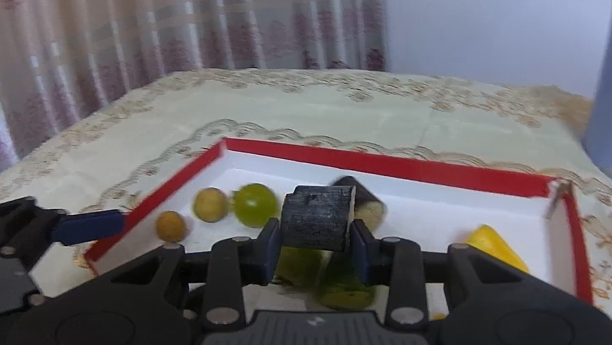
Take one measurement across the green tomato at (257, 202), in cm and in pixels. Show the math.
True size ≈ 3.4 cm
Edges: (237, 218), (272, 191)
Apparent size = √((272 - 237)² + (218 - 191)²) = 44 px
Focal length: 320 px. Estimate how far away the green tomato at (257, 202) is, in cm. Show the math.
Depth = focal length × true size / apparent size = 320 × 3.4 / 44 = 24.7 cm
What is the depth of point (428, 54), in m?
1.12
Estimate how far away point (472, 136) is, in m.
0.32
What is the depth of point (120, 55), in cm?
74.6
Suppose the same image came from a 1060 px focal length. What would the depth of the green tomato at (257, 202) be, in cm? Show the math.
Depth = focal length × true size / apparent size = 1060 × 3.4 / 44 = 81.9 cm
